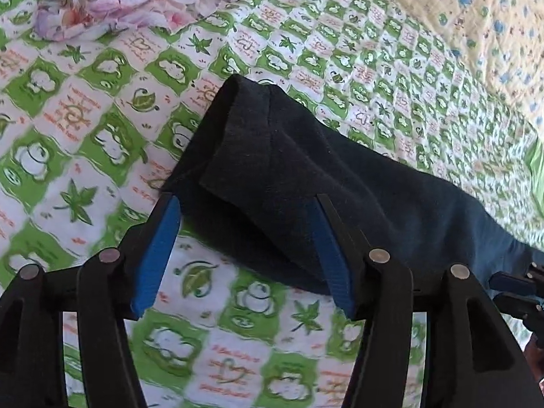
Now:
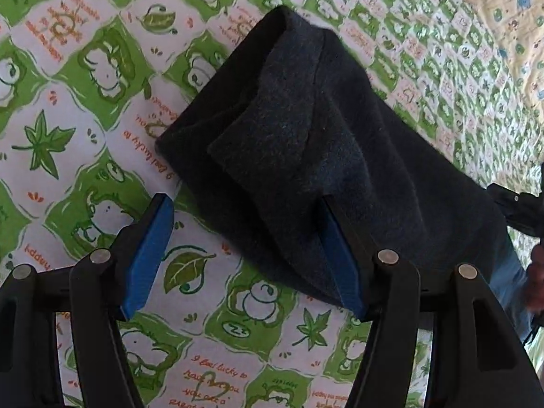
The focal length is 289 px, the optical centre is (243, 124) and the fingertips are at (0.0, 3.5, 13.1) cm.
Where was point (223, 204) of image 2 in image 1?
[215, 226]
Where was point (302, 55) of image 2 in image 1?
[255, 107]
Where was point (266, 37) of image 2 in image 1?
[226, 101]
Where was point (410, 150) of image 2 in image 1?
[364, 165]
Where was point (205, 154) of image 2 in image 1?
[198, 186]
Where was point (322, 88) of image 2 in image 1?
[276, 127]
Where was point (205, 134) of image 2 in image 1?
[195, 175]
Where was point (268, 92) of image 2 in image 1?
[233, 135]
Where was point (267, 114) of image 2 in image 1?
[235, 149]
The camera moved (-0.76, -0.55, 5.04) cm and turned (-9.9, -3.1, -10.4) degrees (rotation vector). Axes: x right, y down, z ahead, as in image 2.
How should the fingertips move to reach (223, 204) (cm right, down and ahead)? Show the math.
In image 1: (215, 226)
Lens distortion: too large to triangulate
Depth ≈ 11.9 cm
Right of the camera = (x − centre x) × depth ÷ focal length = (223 − 243) × 11.9 ÷ 289 = -0.8 cm
Down from the camera = (y − centre y) × depth ÷ focal length = (204 − 124) × 11.9 ÷ 289 = 3.3 cm
From the fingertips = (right, down, depth) − fingertips = (-0.8, 3.3, 11.9) − (0.0, 3.5, 13.1) = (-0.8, -0.2, -1.2) cm
If I closed now, would that point be between the fingertips? yes
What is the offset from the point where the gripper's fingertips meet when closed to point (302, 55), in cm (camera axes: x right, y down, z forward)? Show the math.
In image 1: (255, 107)
Lens distortion: too large to triangulate
Depth ≈ 13.7 cm
Right of the camera ≈ 2.9 cm
Down from the camera ≈ -3.4 cm
From the fingertips = (right, down, depth) − fingertips = (2.9, -3.4, 13.7) − (0.0, 3.5, 13.1) = (2.9, -6.9, 0.6) cm
If I closed now, would that point be between the fingertips? no
